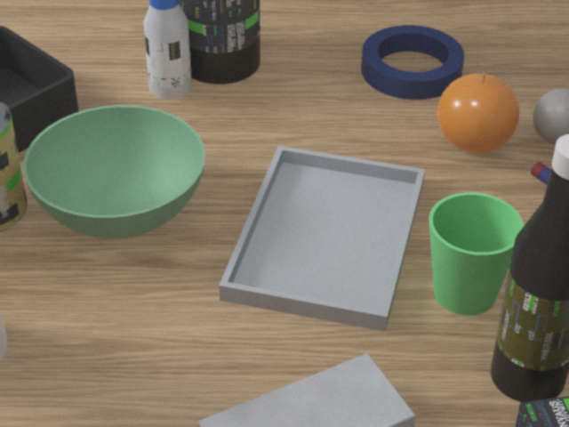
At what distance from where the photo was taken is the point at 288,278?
3.228ft

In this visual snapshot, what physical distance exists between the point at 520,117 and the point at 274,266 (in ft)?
1.115

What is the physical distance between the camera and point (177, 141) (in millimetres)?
1071

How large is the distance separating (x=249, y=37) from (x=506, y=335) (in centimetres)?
47.9

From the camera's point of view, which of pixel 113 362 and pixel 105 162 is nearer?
pixel 113 362

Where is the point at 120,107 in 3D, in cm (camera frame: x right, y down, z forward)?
(-15.6, -10.1, 107.7)

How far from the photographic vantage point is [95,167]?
1.083 meters

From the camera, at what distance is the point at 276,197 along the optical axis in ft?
3.497

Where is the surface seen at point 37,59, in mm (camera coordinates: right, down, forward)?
(-255, -159, 1166)

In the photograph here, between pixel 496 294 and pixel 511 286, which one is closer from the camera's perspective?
pixel 511 286

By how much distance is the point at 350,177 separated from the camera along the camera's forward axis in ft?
3.574

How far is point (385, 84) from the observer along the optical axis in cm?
119.1

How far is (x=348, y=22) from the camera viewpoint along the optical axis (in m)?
1.307

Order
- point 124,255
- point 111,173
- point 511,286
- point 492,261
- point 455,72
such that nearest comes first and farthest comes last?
point 511,286 → point 492,261 → point 124,255 → point 111,173 → point 455,72

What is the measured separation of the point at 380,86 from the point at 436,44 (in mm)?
93

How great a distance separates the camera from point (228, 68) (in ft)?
3.934

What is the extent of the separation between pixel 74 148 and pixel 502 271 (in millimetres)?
422
